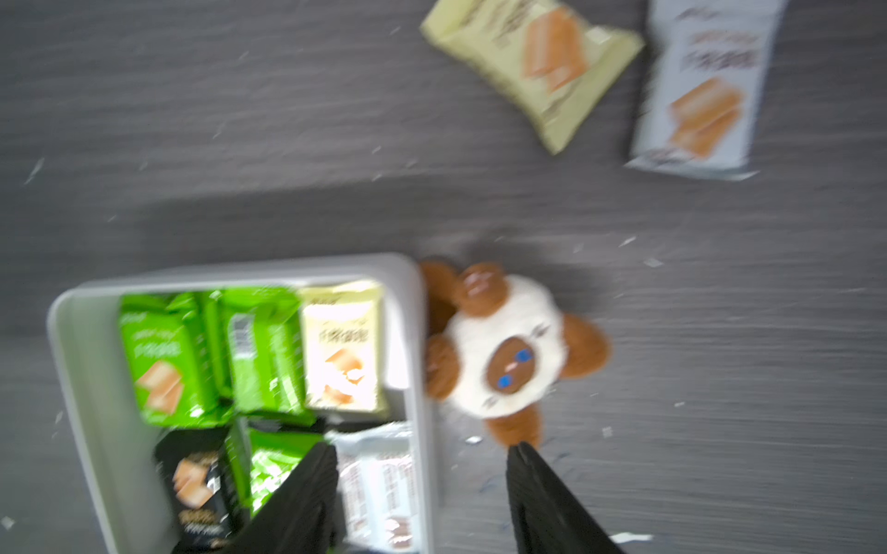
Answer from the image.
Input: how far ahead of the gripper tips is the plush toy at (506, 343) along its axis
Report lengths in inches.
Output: Something like 2.4 inches.
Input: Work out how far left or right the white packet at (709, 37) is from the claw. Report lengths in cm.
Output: Maybe 12.4 centimetres right.
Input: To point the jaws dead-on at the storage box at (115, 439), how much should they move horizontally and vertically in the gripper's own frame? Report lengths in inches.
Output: It's 7.1 inches left and 2.6 inches down.
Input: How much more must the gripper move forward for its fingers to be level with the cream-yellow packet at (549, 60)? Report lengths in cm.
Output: Around 11.2 centimetres to go.
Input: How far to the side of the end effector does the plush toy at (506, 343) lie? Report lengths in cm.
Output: Close to 3.5 centimetres right.
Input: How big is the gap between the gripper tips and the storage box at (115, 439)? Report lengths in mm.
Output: The gap is 200 millimetres.
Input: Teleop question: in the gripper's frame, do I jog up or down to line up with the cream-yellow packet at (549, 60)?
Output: It's up in the gripper's frame.
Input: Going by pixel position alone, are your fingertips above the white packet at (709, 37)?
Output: No.
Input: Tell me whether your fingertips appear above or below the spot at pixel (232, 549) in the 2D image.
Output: The fingertips appear above the spot at pixel (232, 549) in the 2D image.
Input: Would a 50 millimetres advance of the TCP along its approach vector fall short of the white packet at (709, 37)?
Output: yes
